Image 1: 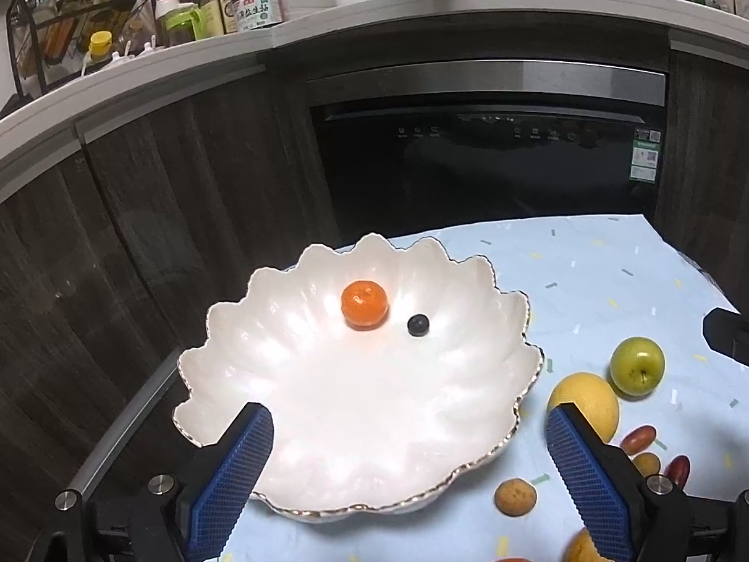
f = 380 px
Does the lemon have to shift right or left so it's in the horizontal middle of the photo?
left
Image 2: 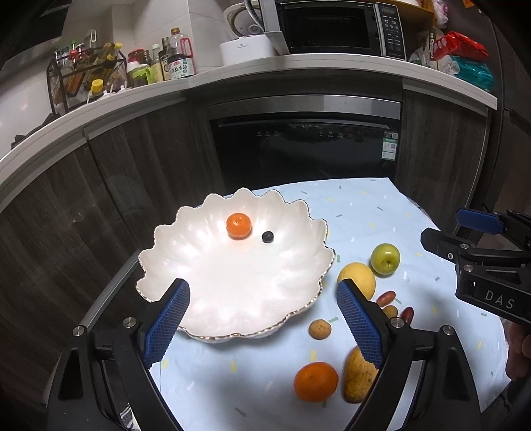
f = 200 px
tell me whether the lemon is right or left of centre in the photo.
right
